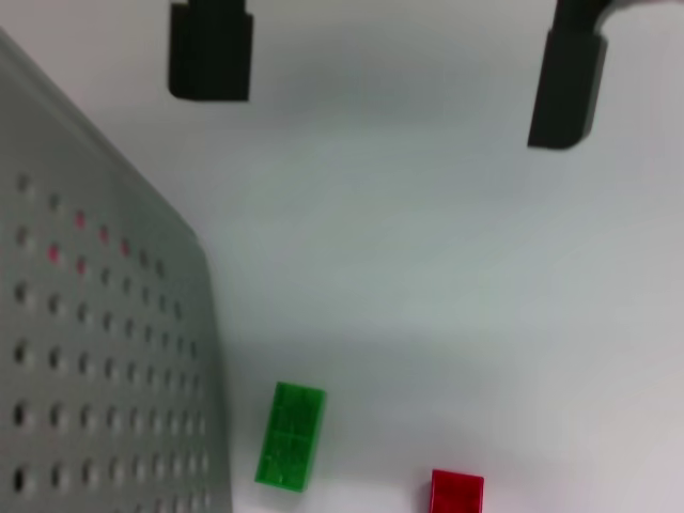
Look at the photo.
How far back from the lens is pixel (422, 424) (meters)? 0.211 meters
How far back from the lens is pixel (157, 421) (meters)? 0.156 meters
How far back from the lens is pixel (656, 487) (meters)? 0.197 meters
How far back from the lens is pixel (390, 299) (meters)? 0.223 meters
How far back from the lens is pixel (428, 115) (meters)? 0.238 meters
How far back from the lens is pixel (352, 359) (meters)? 0.219 meters
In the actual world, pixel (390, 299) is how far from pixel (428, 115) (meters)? 0.070 meters
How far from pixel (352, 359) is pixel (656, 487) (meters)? 0.100 meters
